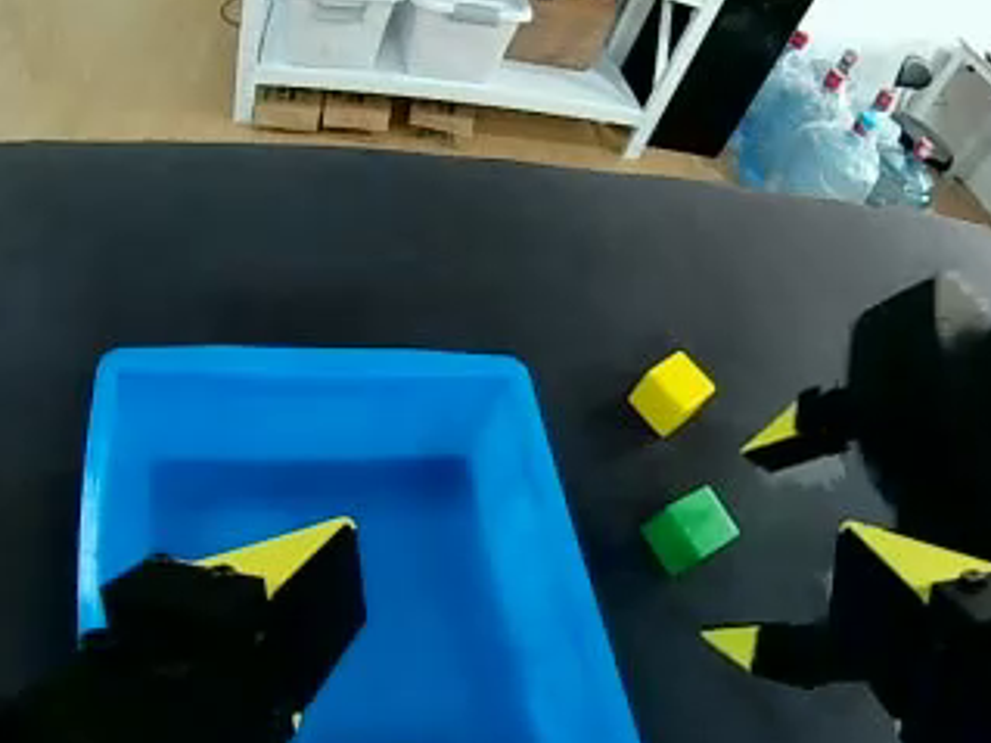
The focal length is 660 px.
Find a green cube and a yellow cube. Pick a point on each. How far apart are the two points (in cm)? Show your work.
Green cube: at (694, 526), depth ≈ 29.4 cm
Yellow cube: at (672, 390), depth ≈ 34.8 cm
Offset across the image ≈ 5.9 cm
Depth offset = 34.8 - 29.4 = 5.4 cm
Straight-line distance = √(offset across the image² + depth offset²) = √(5.9² + 5.4²) = 8.0 cm
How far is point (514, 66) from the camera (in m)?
1.688
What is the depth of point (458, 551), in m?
0.268
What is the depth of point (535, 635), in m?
0.232
